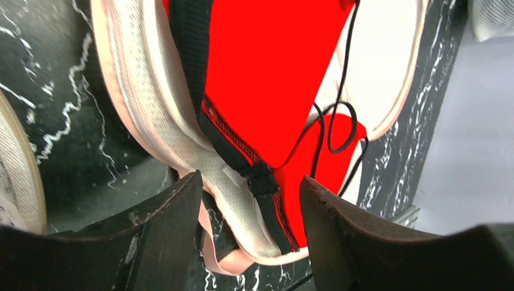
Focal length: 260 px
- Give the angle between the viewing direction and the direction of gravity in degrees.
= 45
